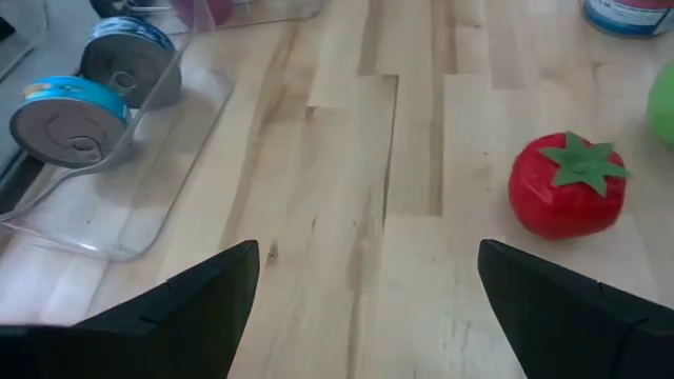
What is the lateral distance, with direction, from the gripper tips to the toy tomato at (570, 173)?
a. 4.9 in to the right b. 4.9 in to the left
a.
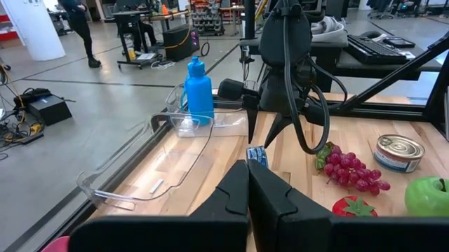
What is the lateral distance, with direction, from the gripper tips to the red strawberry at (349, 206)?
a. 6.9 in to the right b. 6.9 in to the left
a.
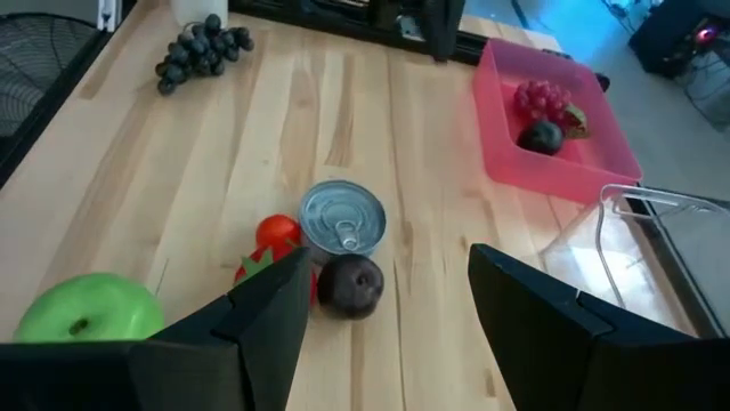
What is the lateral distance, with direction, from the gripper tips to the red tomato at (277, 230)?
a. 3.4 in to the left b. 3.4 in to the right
a.
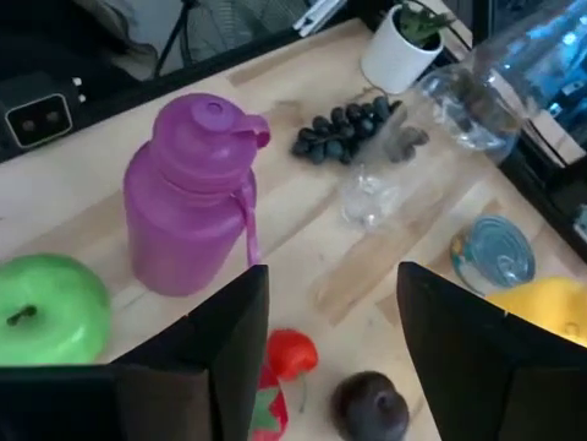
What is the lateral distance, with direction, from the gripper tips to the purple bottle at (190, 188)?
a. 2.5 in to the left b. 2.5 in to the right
a.
